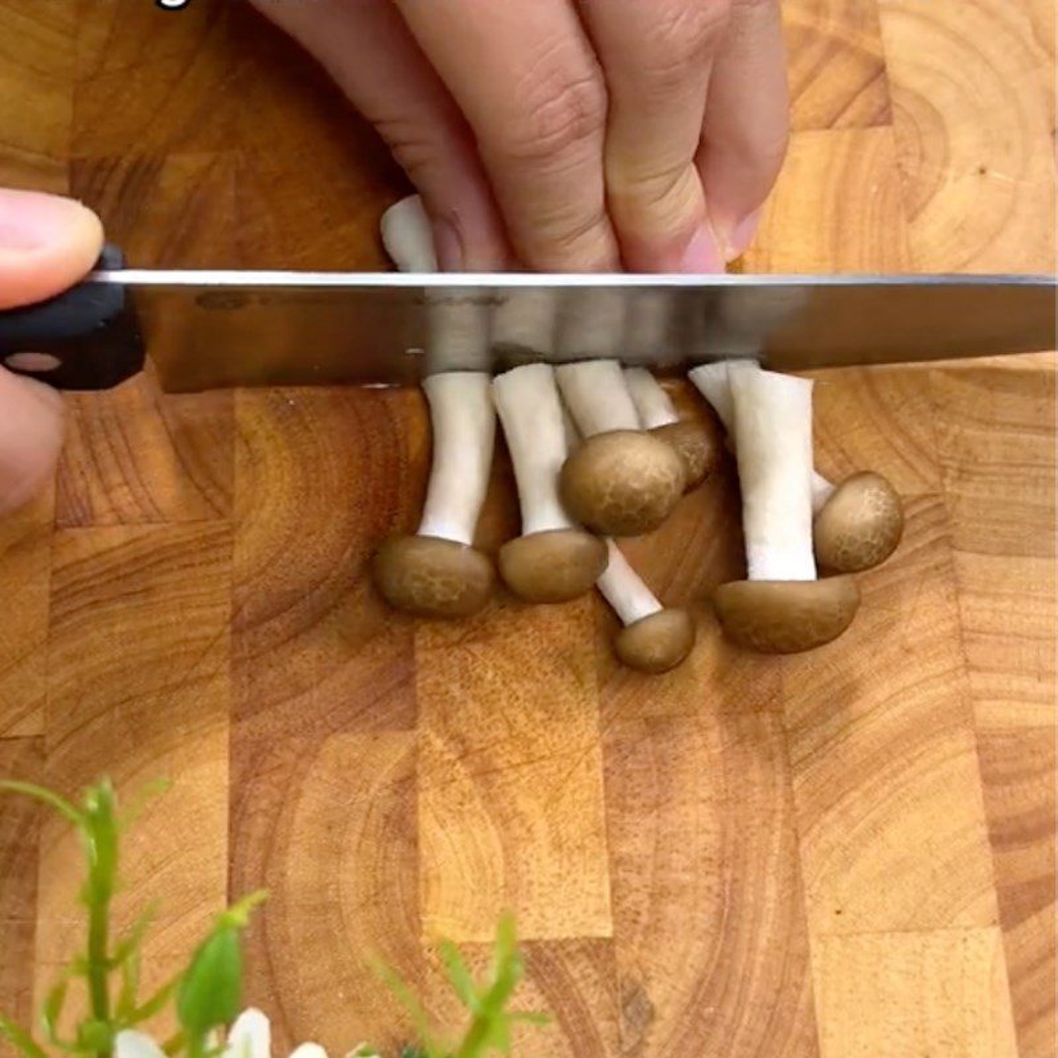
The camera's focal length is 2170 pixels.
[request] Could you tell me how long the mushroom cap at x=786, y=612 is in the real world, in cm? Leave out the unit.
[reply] 3
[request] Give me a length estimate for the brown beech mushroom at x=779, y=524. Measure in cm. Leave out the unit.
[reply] 5
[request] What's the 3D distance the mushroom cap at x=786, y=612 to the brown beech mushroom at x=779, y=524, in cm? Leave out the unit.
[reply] 2
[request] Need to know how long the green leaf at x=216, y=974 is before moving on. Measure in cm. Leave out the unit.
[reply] 2
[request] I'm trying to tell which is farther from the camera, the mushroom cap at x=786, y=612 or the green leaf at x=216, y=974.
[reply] mushroom cap
